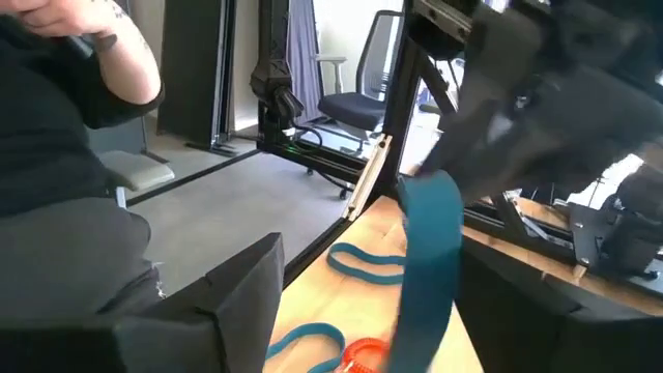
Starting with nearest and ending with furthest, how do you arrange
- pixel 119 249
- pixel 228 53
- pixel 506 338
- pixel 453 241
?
1. pixel 506 338
2. pixel 453 241
3. pixel 119 249
4. pixel 228 53

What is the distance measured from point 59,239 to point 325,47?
2.755 m

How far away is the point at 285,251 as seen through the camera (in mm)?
1625

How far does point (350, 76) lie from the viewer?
9.167 feet

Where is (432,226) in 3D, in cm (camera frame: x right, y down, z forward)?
(2.7, 1.1, 9.5)

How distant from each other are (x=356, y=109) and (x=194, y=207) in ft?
3.774

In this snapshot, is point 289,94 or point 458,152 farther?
point 289,94

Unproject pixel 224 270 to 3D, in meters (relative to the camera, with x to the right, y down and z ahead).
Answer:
(-0.026, 0.019, 0.076)

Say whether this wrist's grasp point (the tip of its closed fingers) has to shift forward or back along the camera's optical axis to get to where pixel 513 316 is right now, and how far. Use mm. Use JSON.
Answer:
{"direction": "back", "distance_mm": 38}

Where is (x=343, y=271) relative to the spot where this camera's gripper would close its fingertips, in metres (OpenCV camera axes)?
(-0.004, 0.086, 0.300)

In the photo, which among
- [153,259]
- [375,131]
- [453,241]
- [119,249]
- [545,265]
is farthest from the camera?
[375,131]

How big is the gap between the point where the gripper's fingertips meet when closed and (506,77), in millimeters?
81

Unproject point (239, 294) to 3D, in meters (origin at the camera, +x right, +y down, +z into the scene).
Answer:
(-0.020, 0.022, 0.067)

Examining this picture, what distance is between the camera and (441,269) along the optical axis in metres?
0.094

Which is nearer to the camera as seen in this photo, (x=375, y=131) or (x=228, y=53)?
(x=375, y=131)

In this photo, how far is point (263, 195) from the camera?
2.075 metres

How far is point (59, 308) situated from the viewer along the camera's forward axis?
44.3 cm

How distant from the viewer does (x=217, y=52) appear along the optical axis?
2367 mm

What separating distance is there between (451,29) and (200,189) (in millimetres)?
2086

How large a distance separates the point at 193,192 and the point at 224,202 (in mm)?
225

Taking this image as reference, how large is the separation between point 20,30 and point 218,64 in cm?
205.9

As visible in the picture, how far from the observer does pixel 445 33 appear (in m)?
0.180

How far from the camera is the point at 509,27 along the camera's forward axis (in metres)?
0.124

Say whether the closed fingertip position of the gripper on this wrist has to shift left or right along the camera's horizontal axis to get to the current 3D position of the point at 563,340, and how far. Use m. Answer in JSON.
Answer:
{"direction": "right", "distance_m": 0.029}

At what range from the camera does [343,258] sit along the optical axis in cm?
43.1

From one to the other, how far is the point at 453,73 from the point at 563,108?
418 millimetres
